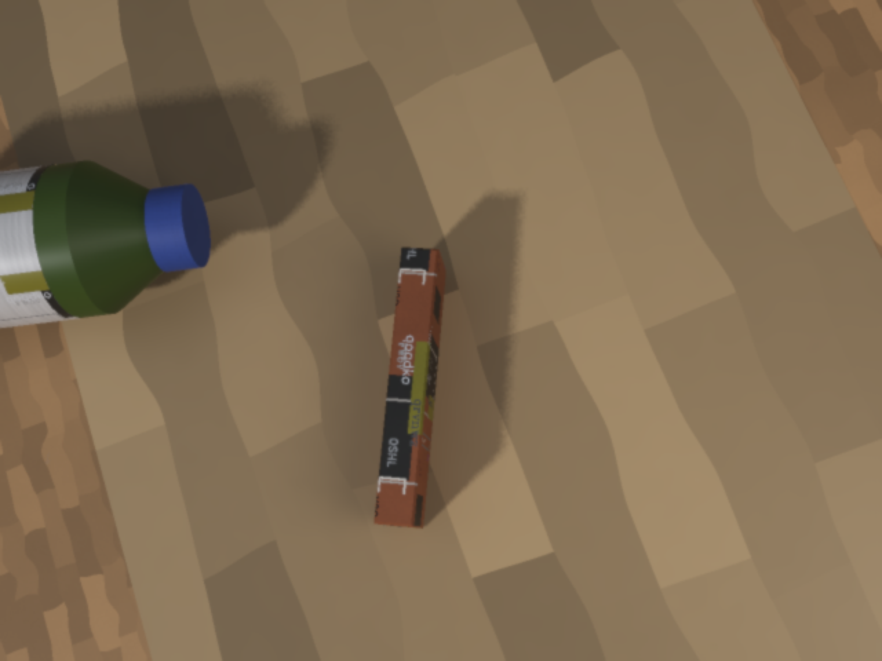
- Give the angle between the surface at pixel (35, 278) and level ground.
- 44 deg
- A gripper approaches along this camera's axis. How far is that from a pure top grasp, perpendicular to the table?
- 14 deg
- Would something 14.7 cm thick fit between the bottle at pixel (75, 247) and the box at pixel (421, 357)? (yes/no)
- no
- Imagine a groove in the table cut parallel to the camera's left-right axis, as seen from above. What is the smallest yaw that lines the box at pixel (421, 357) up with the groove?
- 85 deg
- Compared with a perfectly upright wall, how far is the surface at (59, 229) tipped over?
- 78 deg
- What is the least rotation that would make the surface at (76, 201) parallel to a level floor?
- 34 deg
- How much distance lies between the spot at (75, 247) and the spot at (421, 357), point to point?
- 12.0 cm
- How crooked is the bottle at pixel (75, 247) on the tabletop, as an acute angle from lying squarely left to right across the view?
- 6 deg
